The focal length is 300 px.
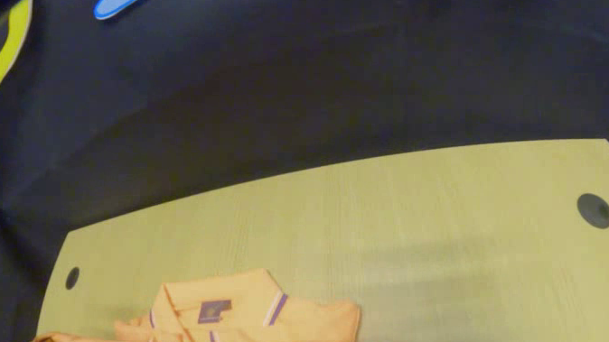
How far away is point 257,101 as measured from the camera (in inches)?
15.82

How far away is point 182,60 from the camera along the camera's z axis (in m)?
0.358

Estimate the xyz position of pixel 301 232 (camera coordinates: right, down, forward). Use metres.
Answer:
(-0.005, 0.091, 0.373)

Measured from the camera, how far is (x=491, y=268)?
0.787 ft

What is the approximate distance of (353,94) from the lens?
38.3cm

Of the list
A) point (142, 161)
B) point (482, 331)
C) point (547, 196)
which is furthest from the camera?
point (142, 161)

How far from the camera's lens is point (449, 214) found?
12.50 inches

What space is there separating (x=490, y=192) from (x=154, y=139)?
0.517m

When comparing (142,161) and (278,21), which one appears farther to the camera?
(142,161)

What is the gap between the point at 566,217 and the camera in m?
0.249

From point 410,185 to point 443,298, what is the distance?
0.188m

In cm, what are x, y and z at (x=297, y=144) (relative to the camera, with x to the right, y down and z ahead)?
(-1.1, -4.7, 45.1)

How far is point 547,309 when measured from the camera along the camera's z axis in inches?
6.95

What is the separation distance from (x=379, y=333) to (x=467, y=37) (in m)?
0.405

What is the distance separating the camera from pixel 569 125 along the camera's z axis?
339 millimetres

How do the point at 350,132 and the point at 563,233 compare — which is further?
the point at 350,132

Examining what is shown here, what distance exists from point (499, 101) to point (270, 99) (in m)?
0.325

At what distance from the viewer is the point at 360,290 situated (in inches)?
10.81

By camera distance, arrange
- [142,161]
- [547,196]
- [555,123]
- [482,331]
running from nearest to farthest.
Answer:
1. [482,331]
2. [547,196]
3. [555,123]
4. [142,161]

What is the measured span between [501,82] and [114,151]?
637 millimetres

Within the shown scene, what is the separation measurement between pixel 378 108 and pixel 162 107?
0.320 m

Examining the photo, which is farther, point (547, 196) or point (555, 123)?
point (555, 123)

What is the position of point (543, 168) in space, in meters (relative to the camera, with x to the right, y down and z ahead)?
(0.346, -0.031, 0.326)
